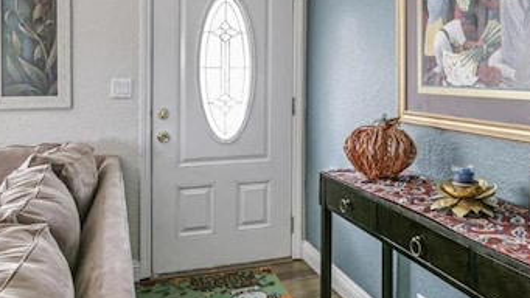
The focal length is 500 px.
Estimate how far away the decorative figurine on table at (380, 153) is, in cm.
193.7
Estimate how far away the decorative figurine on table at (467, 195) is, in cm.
152.4
